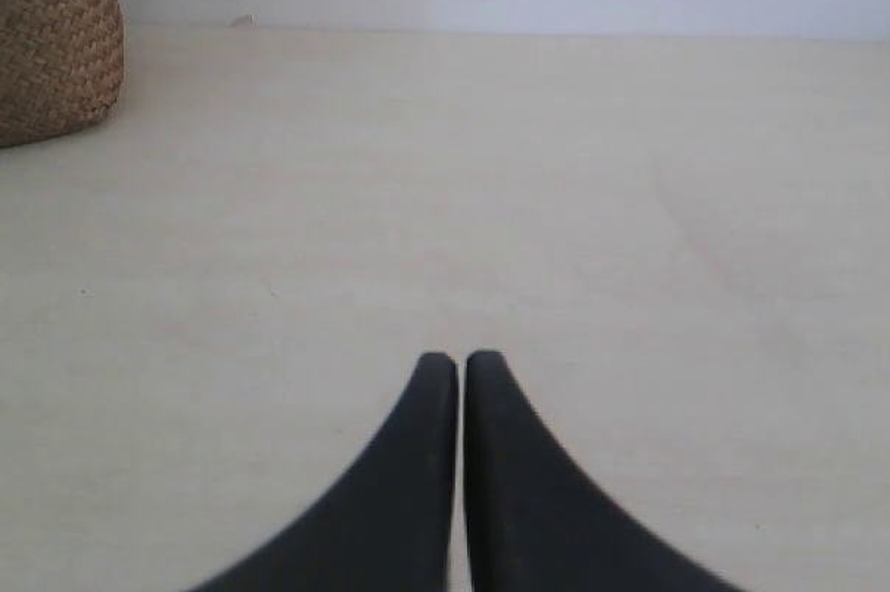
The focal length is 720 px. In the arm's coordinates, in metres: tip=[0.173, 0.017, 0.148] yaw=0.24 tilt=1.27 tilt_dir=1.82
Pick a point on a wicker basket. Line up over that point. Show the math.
Wicker basket: pixel (61, 13)
Going straight down, the gripper lands: below the picture
Error right in the picture ≈ -0.241 m
Error up in the picture ≈ 0.344 m
Picture right, in the arm's axes = (cos(yaw), sin(yaw)) = (cos(0.24), sin(0.24)) = (0.971, 0.238)
Picture up, in the arm's axes = (-sin(yaw), cos(yaw)) = (-0.238, 0.971)
Move = error right × picture right + error up × picture up = -0.241 × (0.971, 0.238) + 0.344 × (-0.238, 0.971) = (-0.316, 0.277) m
Target = tip + move = (0.173, 0.017) + (-0.316, 0.277) = (-0.143, 0.294) m
Distance to move = √((-0.316)² + 0.277²) = 0.420 m
Lined up already (within 0.02 m)? 0.420 ≥ 0.02, so no
